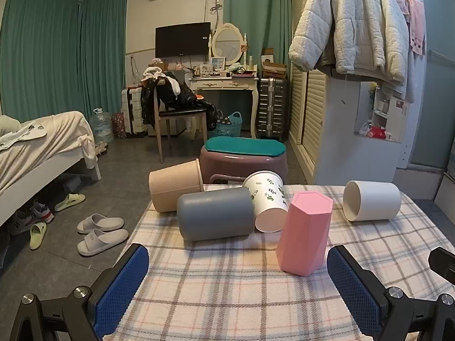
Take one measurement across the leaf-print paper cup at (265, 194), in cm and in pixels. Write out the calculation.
Actual size ~ 10.1 cm
Edges: (259, 172), (277, 231)
Apparent size = sqrt((277 - 259)**2 + (231 - 172)**2) = 62 px
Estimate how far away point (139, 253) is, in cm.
9.5
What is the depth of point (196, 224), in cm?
28.5
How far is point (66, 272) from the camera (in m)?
0.740
